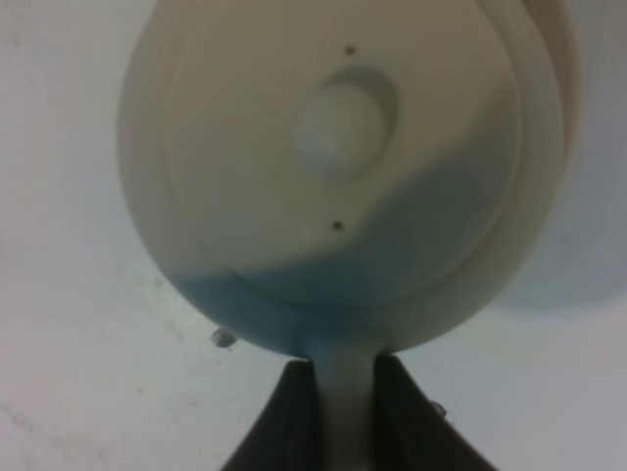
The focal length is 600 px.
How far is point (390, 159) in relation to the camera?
147mm

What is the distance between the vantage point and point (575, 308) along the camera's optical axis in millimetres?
165

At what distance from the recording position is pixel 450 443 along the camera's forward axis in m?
0.084

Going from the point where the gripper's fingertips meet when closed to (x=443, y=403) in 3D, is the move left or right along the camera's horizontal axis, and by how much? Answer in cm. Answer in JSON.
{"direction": "right", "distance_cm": 3.4}

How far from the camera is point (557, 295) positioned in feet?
0.538

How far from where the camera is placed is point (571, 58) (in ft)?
0.493

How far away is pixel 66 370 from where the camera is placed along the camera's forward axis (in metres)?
0.182

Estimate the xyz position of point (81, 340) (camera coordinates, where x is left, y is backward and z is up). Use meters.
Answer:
(0.070, -0.179, -0.031)

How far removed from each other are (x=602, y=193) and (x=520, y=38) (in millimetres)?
46

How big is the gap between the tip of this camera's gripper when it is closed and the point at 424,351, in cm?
5.7

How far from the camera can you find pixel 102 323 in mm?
178

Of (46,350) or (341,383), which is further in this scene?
(46,350)

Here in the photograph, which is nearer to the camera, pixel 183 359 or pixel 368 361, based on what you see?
pixel 368 361

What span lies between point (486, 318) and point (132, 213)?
0.334ft

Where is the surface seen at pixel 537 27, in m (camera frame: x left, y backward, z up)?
(-0.054, -0.148, 0.051)

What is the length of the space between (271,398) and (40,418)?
4.69 inches

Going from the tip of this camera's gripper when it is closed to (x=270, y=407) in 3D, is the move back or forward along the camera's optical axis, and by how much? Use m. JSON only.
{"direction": "back", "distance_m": 0.024}

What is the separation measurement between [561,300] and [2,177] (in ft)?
0.523

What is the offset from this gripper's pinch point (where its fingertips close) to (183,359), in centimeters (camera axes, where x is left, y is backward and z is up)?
(4.2, -5.8, -0.7)

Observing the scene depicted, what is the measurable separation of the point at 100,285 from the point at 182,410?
0.045 metres

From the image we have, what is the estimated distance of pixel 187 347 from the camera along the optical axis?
178 mm

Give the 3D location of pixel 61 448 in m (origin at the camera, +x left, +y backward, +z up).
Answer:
(0.079, -0.188, -0.066)

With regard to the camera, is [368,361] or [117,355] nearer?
[368,361]

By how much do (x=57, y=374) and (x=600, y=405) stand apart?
0.521 feet

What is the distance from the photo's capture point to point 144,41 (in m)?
0.156
